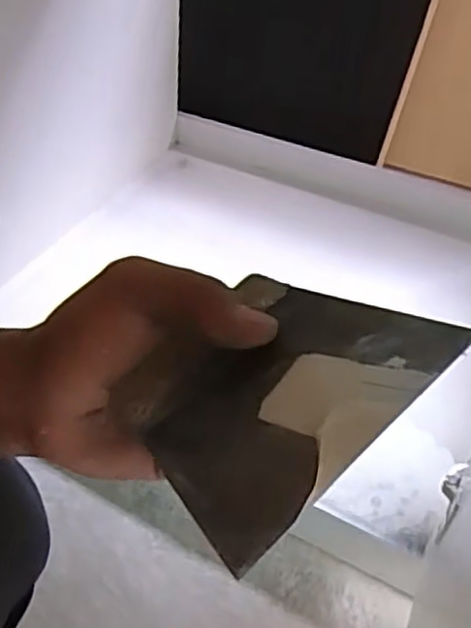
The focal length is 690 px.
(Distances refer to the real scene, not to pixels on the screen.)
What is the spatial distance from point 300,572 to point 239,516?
1.890 ft

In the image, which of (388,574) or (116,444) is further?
(388,574)

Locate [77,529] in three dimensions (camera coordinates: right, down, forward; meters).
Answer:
(-0.179, 0.243, 0.764)

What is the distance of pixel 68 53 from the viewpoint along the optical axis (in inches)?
54.10

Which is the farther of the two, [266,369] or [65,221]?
[65,221]

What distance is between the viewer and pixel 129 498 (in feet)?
2.68

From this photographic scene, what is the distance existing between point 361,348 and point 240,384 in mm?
45

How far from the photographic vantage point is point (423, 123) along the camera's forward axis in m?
1.60

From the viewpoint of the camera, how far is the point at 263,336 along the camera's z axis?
0.27 meters

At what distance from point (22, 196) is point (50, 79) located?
26.9cm

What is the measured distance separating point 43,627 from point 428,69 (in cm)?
135.6

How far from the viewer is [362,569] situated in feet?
2.49

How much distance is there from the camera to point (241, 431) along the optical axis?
0.803ft

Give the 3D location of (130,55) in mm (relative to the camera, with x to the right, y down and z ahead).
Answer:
(-211, -511, 1364)

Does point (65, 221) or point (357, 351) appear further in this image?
point (65, 221)

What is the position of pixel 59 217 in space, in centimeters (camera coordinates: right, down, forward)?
(-39.9, -21.7, 153.3)

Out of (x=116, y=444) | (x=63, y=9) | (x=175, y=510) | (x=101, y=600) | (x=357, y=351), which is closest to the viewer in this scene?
(x=357, y=351)

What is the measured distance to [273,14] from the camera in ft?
4.90

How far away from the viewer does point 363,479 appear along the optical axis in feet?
2.53

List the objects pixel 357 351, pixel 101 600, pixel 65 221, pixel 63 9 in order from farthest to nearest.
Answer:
pixel 65 221 → pixel 63 9 → pixel 101 600 → pixel 357 351

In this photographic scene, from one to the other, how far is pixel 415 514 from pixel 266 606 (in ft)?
0.60

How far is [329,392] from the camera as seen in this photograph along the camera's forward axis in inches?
9.61

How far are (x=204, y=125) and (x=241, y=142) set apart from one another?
0.259ft
